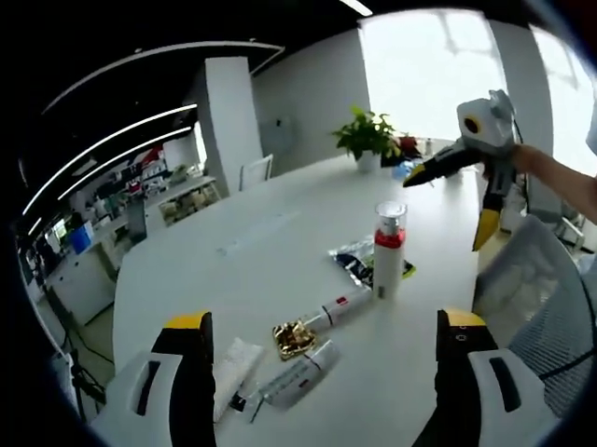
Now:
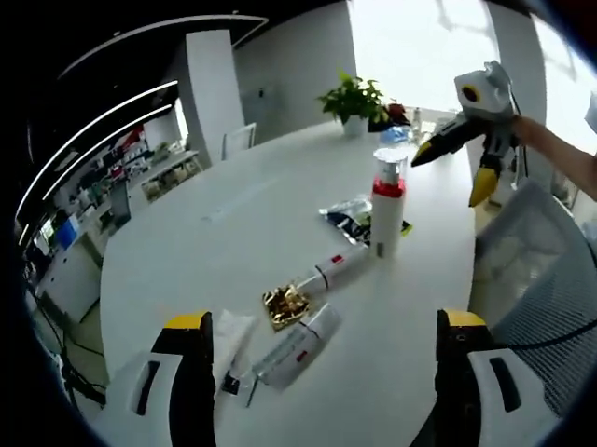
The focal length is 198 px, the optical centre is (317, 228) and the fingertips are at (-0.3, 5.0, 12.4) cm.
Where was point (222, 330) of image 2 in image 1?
[232, 355]
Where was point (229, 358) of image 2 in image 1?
[238, 381]
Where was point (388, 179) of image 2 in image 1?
[389, 231]
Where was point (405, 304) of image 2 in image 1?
[402, 343]
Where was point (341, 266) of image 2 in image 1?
[345, 307]
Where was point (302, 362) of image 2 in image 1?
[304, 389]
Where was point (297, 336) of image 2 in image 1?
[301, 366]
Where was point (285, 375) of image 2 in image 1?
[288, 398]
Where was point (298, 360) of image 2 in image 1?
[300, 387]
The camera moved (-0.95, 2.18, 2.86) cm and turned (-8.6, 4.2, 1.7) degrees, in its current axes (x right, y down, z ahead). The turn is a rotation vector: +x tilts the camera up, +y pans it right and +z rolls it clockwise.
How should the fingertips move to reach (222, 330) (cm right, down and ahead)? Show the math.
Same point in image 1: (232, 355)
Lens distortion: too large to triangulate
Depth by eye ≈ 21.2 cm
Right of the camera ≈ -12.4 cm
Down from the camera ≈ 13.2 cm
Offset = (right, down, depth) − fingertips = (-12.4, 13.2, 21.2) − (-0.3, 5.0, 12.4) = (-12.1, 8.2, 8.8) cm
If I closed now, would that point be between the fingertips? no
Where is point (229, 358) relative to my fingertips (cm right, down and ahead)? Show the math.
Same point in image 1: (238, 381)
Lens distortion: too large to triangulate
Depth by eye ≈ 18.7 cm
Right of the camera ≈ -10.9 cm
Down from the camera ≈ 15.9 cm
Offset = (right, down, depth) − fingertips = (-10.9, 15.9, 18.7) − (-0.3, 5.0, 12.4) = (-10.6, 10.9, 6.3) cm
If I closed now, would that point be between the fingertips? no
